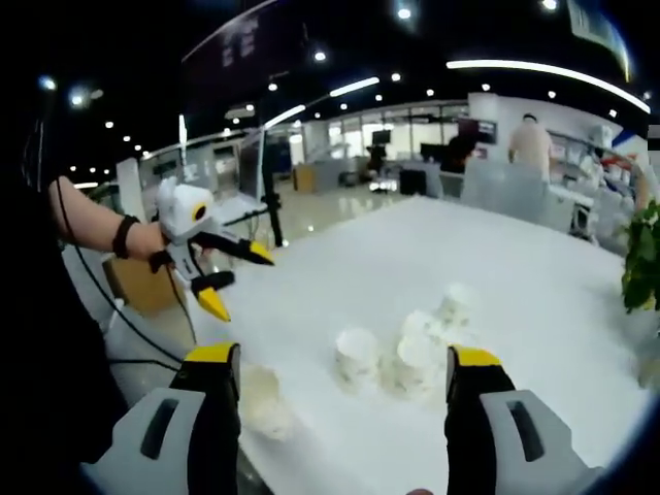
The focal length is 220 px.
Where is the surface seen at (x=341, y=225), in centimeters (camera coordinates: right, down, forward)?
(0.5, -10.1, 85.6)

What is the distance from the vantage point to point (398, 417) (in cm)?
20.9

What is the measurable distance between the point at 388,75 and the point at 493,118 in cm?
240.6

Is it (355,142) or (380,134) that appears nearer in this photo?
(380,134)

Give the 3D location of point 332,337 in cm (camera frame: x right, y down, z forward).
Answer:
(-1.4, 14.7, 35.2)

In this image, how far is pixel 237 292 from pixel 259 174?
13.23 inches

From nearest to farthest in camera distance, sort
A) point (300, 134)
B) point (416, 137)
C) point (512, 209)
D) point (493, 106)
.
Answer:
point (512, 209), point (493, 106), point (416, 137), point (300, 134)

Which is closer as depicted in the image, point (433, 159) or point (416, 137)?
point (433, 159)

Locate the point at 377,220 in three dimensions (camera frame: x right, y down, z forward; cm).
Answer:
(15.2, -12.5, 87.7)

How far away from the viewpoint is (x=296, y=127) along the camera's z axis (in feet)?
17.54

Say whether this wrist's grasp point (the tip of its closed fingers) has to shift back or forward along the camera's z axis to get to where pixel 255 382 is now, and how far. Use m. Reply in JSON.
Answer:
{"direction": "forward", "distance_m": 0.055}

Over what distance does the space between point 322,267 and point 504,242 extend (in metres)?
0.61

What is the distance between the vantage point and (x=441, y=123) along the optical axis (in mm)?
4224

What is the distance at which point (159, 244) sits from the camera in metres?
0.23

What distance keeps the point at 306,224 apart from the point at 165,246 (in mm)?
3270

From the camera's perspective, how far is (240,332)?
370 millimetres

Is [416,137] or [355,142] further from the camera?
[355,142]

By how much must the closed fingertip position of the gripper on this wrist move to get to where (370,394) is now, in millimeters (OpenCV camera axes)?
(29, 137, 119)

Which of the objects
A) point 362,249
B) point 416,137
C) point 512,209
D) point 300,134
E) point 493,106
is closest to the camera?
point 362,249

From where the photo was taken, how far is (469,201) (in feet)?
3.21

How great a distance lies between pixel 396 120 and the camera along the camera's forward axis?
4852 mm

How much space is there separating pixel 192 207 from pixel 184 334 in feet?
5.69

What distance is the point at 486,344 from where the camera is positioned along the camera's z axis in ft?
0.92

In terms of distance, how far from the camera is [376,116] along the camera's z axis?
16.637 ft

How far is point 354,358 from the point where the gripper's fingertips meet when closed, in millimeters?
115

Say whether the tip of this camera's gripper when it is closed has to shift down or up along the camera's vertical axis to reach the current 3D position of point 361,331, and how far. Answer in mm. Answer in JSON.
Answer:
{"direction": "down", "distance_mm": 44}

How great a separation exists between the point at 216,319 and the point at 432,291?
0.47m
